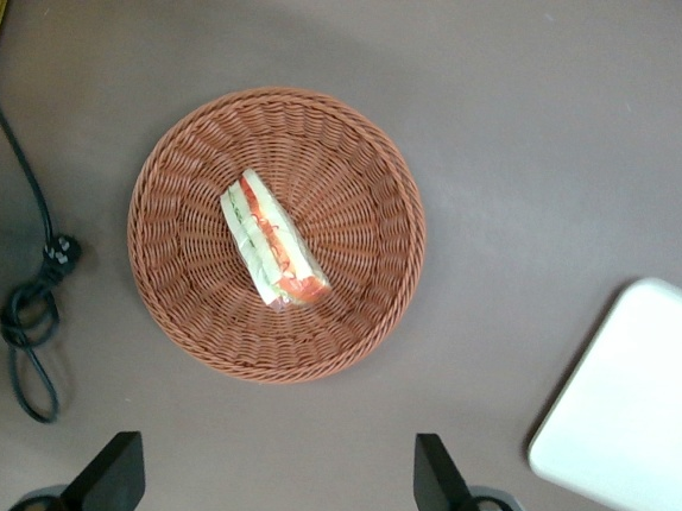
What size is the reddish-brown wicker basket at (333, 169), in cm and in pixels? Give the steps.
True size ~ 29.2 cm
Edge pixels: (128, 235), (424, 235)
Size in pixels = 424 - 128 = 296 px
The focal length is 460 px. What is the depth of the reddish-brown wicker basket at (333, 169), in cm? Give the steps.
Depth = focal length * true size / size in pixels = 460 * 29.2 / 296 = 45.4 cm
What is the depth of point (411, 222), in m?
0.45
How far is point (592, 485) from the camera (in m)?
0.57
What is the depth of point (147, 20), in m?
0.46
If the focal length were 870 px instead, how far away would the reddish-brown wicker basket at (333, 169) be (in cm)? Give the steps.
Depth = focal length * true size / size in pixels = 870 * 29.2 / 296 = 85.8 cm
